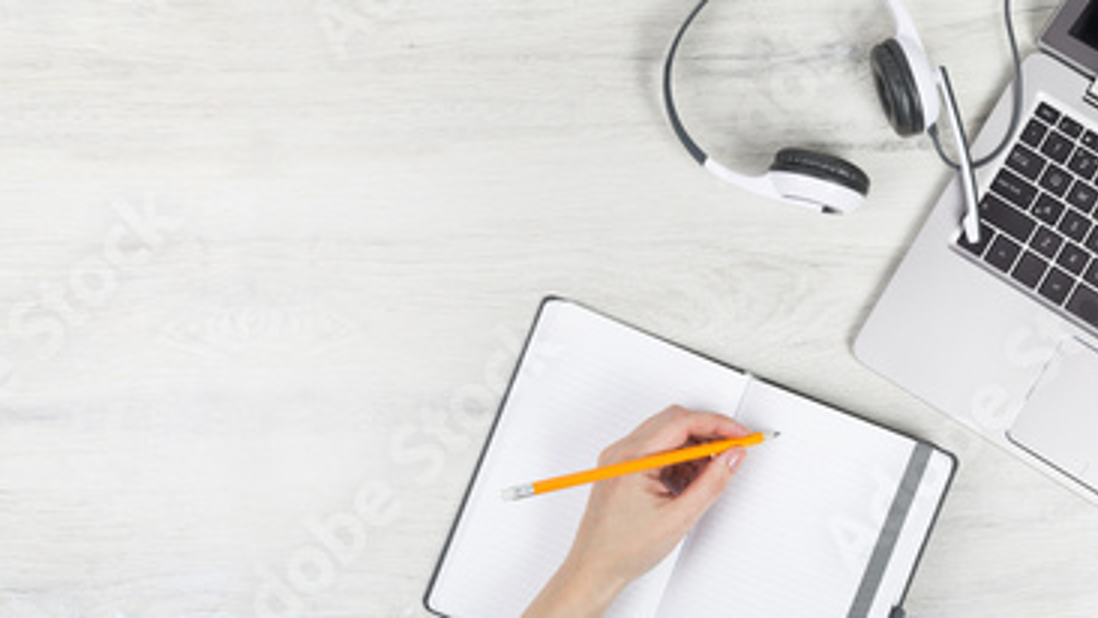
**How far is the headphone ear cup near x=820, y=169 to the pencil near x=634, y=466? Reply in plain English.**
From the headphone ear cup near x=820, y=169 to the pencil near x=634, y=466 it is 221 mm.

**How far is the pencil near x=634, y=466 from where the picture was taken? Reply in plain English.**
Seen from the camera, the pencil near x=634, y=466 lies at a depth of 960 mm.

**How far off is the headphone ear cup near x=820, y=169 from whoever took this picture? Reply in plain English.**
From the viewpoint of this photo, the headphone ear cup near x=820, y=169 is 970 mm away.

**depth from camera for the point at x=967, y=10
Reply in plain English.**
Measured from the camera, the point at x=967, y=10 is 1013 mm away.

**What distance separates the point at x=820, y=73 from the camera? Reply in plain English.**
Seen from the camera, the point at x=820, y=73 lies at a depth of 1024 mm.

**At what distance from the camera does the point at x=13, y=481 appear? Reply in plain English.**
The distance from the camera to the point at x=13, y=481 is 1053 mm.

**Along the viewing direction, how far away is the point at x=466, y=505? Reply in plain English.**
The camera sees the point at x=466, y=505 at a depth of 1028 mm.

